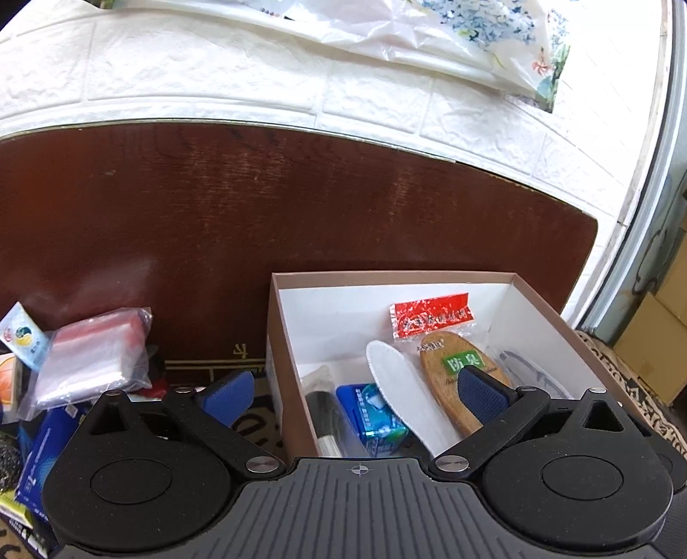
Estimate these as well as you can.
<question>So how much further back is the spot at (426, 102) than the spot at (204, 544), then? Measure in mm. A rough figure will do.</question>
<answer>233</answer>
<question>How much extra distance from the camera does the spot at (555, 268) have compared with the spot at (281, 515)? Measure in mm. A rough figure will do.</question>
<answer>375</answer>
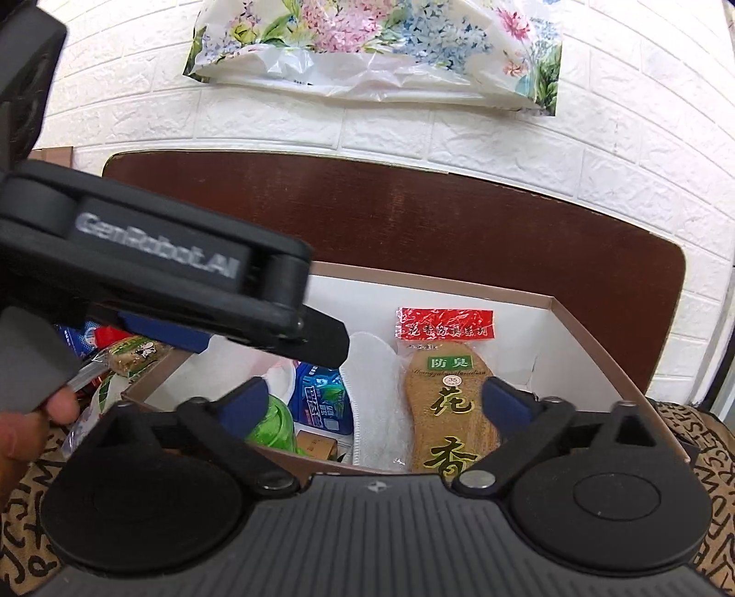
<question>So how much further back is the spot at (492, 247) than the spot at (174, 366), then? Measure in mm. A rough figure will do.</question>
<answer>182</answer>
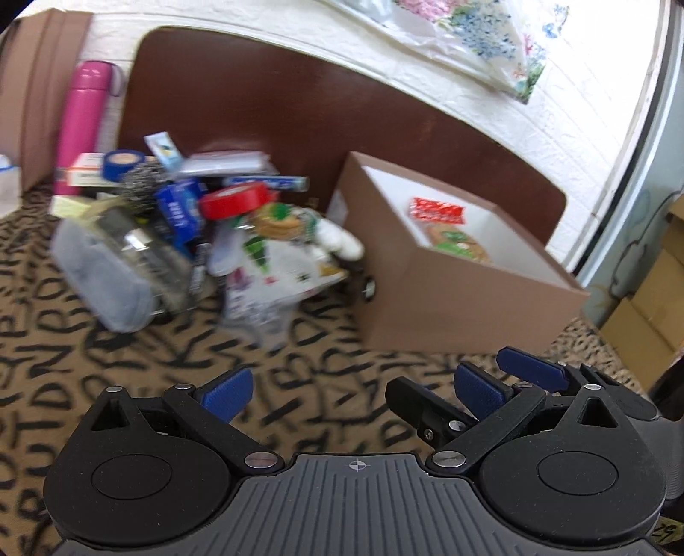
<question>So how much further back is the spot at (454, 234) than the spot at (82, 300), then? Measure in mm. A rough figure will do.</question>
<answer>276</answer>
